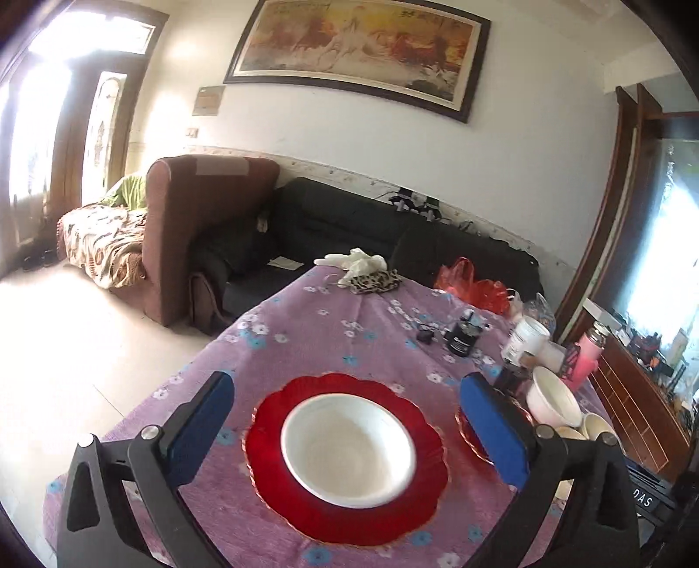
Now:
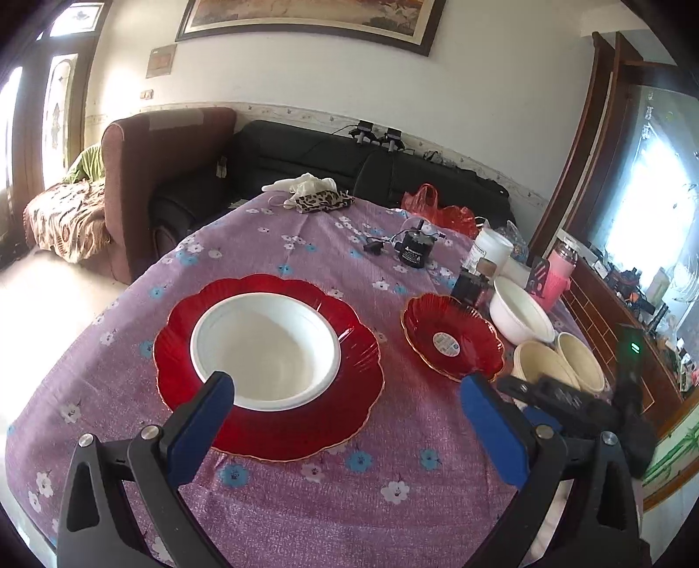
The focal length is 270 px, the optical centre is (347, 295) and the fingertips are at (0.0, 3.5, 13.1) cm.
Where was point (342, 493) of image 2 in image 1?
[406, 563]
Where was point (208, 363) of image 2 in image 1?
[296, 458]
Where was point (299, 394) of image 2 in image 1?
[379, 493]
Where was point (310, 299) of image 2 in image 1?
[386, 402]
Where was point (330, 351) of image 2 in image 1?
[407, 454]
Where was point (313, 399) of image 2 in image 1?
[393, 499]
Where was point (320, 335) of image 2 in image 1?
[397, 438]
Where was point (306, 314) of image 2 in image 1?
[383, 417]
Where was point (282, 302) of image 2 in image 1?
[361, 404]
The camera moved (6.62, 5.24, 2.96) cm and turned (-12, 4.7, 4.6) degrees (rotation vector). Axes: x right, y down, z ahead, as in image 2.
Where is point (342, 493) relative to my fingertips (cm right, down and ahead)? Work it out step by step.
Match in image 1: (406, 563)
Lens distortion: too large to triangulate
Depth by eye ≈ 17.6 cm
Right of the camera ≈ -0.4 cm
Down from the camera ≈ 16.1 cm
From the fingertips = (right, down, depth) - fingertips = (-0.4, 16.1, 17.6) - (0.0, 3.5, 13.1) = (-0.4, 12.6, 4.5) cm
Is that point where the fingertips would close? no
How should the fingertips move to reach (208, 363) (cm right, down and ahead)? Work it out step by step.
Match in image 1: (296, 458)
Lens distortion: too large to triangulate
Depth by eye ≈ 20.3 cm
Right of the camera ≈ -11.9 cm
Down from the camera ≈ 5.8 cm
From the fingertips = (right, down, depth) - fingertips = (-11.9, 5.8, 20.3) - (0.0, 3.5, 13.1) = (-11.9, 2.3, 7.2) cm
Is that point where the fingertips would close? no
